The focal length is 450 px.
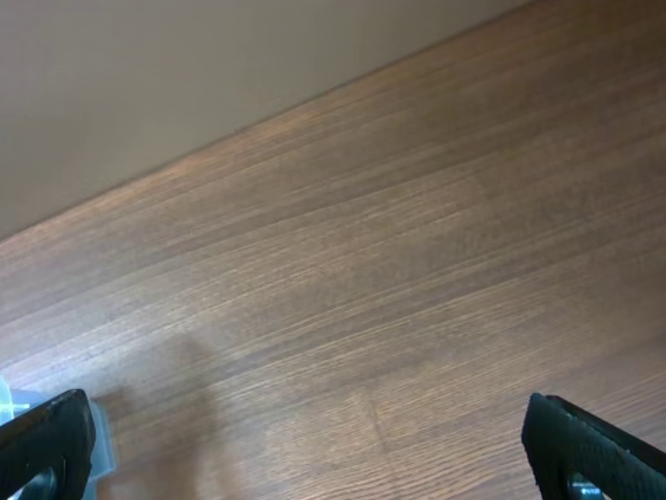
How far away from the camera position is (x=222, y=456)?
380mm

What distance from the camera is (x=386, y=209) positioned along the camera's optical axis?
42.8 cm

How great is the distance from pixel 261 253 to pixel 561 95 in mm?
328

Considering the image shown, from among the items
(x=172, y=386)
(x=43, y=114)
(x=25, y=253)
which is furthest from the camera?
(x=25, y=253)

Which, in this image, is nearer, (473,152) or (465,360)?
(465,360)

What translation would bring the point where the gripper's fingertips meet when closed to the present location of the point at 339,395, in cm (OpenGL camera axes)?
(0.8, -8.9, -28.8)

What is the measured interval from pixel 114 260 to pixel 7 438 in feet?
1.377

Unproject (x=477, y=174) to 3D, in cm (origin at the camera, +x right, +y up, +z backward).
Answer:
(13.6, 7.1, -42.6)

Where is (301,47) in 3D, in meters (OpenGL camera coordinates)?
(-0.029, 0.185, -0.410)

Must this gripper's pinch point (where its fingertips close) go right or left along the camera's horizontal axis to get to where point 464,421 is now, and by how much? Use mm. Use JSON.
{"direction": "right", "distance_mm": 108}

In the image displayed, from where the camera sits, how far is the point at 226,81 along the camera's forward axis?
40.9 centimetres

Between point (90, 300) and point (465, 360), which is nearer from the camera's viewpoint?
point (465, 360)

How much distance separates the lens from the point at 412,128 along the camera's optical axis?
450mm

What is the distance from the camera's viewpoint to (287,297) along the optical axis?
41.5cm

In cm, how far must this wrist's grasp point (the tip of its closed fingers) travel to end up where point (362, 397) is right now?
30.0

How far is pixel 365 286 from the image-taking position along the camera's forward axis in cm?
40.8

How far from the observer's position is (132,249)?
17.76 inches

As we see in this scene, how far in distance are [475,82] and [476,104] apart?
26mm

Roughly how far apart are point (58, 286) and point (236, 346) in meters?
0.203

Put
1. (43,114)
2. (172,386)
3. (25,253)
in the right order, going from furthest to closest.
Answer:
(25,253), (172,386), (43,114)

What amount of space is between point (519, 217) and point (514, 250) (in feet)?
0.106

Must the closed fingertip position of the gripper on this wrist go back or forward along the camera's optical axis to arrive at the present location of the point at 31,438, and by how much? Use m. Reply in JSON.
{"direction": "back", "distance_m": 0.023}

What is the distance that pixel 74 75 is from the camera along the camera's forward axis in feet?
1.111

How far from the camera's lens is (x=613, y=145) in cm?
41.7

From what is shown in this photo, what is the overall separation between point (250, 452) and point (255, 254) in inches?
6.87

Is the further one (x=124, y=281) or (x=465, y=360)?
(x=124, y=281)

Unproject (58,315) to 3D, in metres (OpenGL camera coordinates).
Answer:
(-0.274, -0.066, -0.440)
